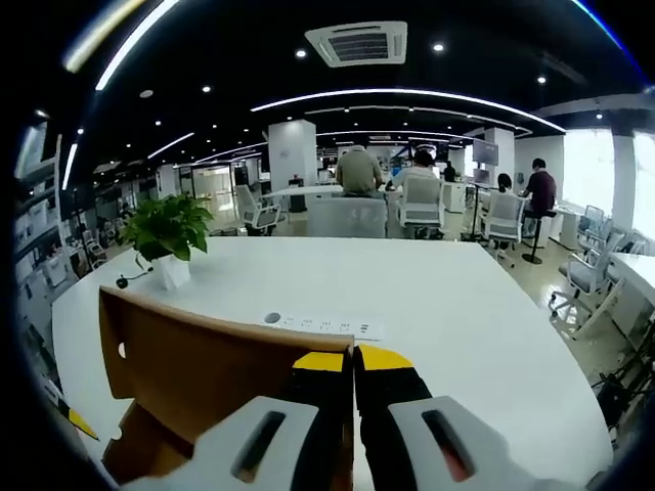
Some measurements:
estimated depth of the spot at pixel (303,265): 29.1 inches
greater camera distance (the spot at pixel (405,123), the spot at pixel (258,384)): the spot at pixel (405,123)
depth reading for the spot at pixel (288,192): 129.3 inches
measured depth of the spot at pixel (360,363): 3.5 inches
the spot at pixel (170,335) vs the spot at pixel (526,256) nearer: the spot at pixel (170,335)
